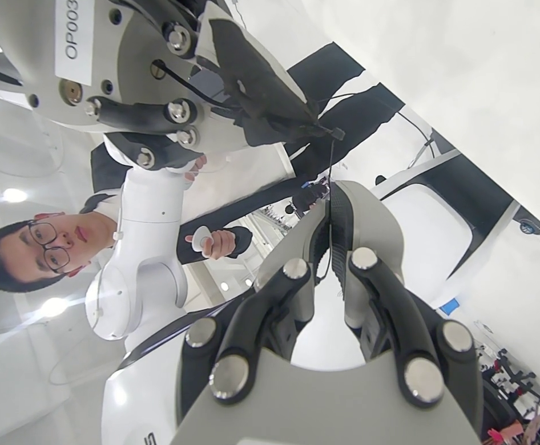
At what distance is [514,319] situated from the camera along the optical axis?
2056 mm

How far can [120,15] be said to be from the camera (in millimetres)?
105

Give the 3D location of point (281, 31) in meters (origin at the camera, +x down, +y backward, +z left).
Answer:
(-1.943, -2.420, -0.126)

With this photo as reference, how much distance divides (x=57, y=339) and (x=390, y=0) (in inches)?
239.88

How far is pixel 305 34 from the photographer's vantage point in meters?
2.008

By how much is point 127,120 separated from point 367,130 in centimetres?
91.8

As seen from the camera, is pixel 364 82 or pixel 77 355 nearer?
pixel 364 82

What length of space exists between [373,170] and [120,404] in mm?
2593

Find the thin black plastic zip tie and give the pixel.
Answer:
(331,160)

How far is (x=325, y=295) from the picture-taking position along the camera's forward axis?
0.392m

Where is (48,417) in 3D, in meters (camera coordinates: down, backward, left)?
(2.725, -4.751, 3.002)

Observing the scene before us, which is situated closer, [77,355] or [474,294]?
[474,294]

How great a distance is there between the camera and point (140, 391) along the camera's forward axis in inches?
15.73

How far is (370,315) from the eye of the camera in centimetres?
7.6

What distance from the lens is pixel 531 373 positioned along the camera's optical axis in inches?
96.96

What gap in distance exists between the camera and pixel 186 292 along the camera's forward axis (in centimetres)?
55.8

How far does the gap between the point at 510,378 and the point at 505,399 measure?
0.351 meters

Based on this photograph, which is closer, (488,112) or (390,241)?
(390,241)
